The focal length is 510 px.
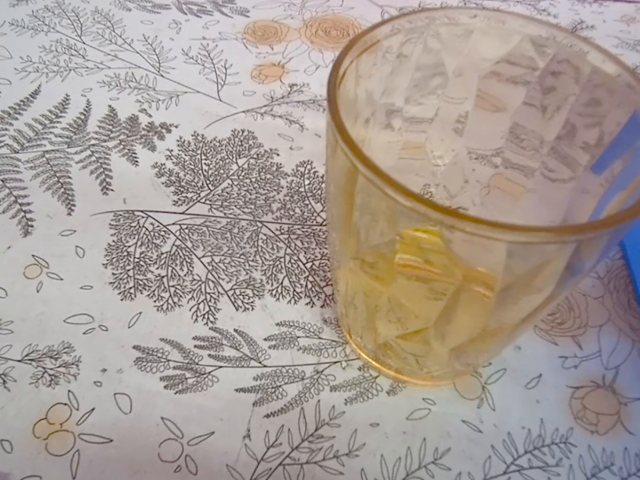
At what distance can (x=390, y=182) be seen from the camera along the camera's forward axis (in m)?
0.113

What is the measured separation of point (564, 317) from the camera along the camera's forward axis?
0.206 meters

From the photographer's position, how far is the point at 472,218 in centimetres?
10.8

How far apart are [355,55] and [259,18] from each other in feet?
0.681

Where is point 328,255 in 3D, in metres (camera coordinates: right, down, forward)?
(0.002, 0.008, 0.218)

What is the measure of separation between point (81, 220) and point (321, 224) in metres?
0.106

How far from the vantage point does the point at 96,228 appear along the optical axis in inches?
8.60

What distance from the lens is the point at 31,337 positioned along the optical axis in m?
0.184

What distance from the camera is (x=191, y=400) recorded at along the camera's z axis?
173 mm

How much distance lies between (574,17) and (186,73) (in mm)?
249

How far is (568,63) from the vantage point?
0.501 feet

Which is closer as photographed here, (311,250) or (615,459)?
(615,459)

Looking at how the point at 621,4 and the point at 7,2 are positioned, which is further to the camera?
the point at 621,4

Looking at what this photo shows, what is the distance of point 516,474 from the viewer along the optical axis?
0.166 meters

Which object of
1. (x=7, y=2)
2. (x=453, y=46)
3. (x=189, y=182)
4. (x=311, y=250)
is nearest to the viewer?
(x=453, y=46)

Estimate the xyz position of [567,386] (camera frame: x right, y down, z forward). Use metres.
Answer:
(0.089, 0.051, 0.187)

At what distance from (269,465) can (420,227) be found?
9.4 cm

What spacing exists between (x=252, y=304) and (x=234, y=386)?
3.3cm

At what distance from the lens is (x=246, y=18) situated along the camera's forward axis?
1.081ft

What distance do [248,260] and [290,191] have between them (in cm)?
4.3

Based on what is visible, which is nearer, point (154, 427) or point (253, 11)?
point (154, 427)

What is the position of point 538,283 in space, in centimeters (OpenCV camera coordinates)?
(5.0, 1.0, 12.1)

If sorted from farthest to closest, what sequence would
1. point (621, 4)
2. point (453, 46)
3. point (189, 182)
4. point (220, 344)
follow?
point (621, 4)
point (189, 182)
point (220, 344)
point (453, 46)
